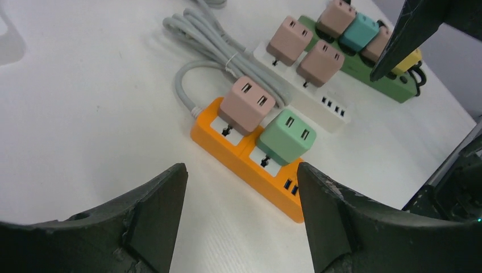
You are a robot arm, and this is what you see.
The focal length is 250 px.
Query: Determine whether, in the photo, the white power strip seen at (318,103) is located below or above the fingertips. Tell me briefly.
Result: In the photo, the white power strip seen at (318,103) is above the fingertips.
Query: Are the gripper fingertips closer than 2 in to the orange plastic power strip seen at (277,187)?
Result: no
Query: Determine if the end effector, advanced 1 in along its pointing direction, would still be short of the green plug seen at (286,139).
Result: yes
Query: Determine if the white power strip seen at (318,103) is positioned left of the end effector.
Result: no
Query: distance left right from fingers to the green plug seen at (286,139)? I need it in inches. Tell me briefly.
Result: That's 1.6 in to the right.
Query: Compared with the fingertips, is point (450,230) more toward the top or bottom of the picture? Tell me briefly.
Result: Point (450,230) is closer to the bottom edge than the fingertips.
